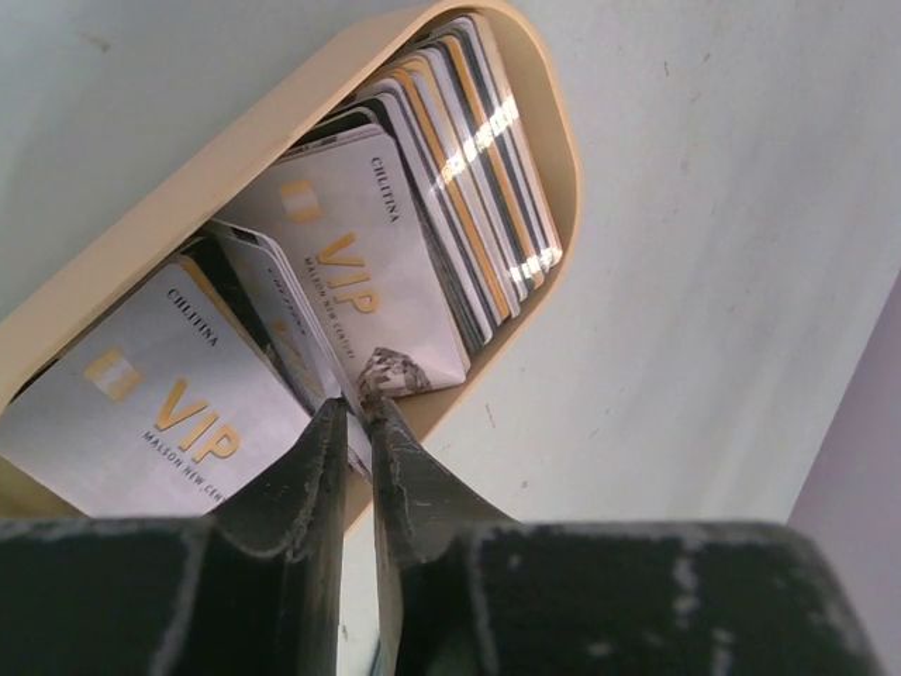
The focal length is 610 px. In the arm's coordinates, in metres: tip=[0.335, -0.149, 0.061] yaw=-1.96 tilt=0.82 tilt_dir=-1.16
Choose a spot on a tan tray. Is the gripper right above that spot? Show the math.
Tan tray: at (68, 303)
Going straight down, the gripper lands at: (317, 388)
Error right in the picture ≈ -0.056 m
Error up in the picture ≈ 0.031 m
Picture right, in the arm's axes = (cos(yaw), sin(yaw)) = (cos(-1.96), sin(-1.96)) = (-0.379, -0.925)
Picture up, in the arm's axes = (-sin(yaw), cos(yaw)) = (0.925, -0.379)
Move = error right · picture right + error up · picture up = -0.056 · (-0.379, -0.925) + 0.031 · (0.925, -0.379) = (0.050, 0.040) m
Goal = tip + move = (0.335, -0.149) + (0.050, 0.040) = (0.385, -0.109) m
Length of the move = √(0.050² + 0.040²) = 0.064 m
Lined up (within 0.02 m)? 0.064 ≥ 0.02, so no
